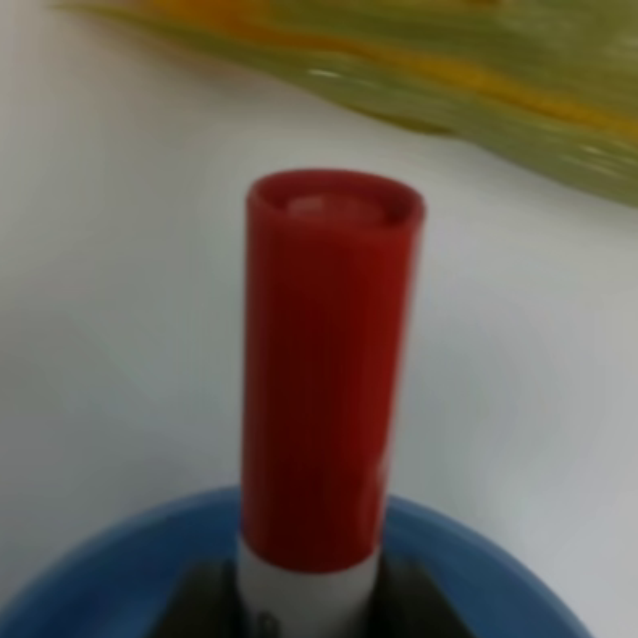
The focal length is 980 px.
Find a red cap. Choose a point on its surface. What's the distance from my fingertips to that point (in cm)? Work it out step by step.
Where the fingertips would meet: pixel (293, 633), depth ≈ 12.0 cm
Red cap: pixel (331, 233), depth ≈ 8.1 cm
Forward = object depth - fingertip depth = 8.1 - 12.0 = -3.9 cm
Right of the fingertips ≈ 0.2 cm
Down from the fingertips ≈ -4.3 cm
Distance = sqrt(forward^2 + right^2 + down^2) = sqrt((-3.9)^2 + 0.2^2 + (-4.3)^2) = 5.8 cm
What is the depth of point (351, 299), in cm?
8.3
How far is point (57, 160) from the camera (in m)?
0.222
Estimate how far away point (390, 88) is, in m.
0.211
